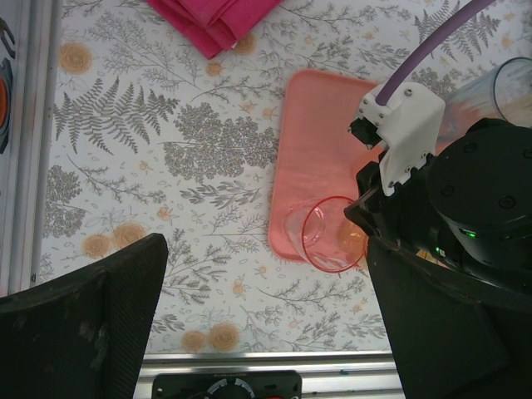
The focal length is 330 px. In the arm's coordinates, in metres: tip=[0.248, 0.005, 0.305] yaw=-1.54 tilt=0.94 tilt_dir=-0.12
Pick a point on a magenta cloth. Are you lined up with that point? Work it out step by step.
Magenta cloth: pixel (235, 18)
Where the gripper would land if lowered vertically: (225, 226)
Gap right in the image ~ 0.008 m
Gap up in the image ~ 0.264 m
Image right, in the arm's axes = (cos(yaw), sin(yaw)) = (cos(-1.54), sin(-1.54)) = (0.031, -1.000)
Image up, in the arm's axes = (-sin(yaw), cos(yaw)) = (1.000, 0.031)
Move = gap right * image right + gap up * image up = 0.008 * (0.031, -1.000) + 0.264 * (1.000, 0.031) = (0.264, 0.000) m
New position = tip + move = (0.248, 0.005) + (0.264, 0.000) = (0.512, 0.005) m
Length of the move = sqrt(0.264**2 + 0.000**2) = 0.264 m
Lined up (within 0.02 m)? 0.264 >= 0.02, so no
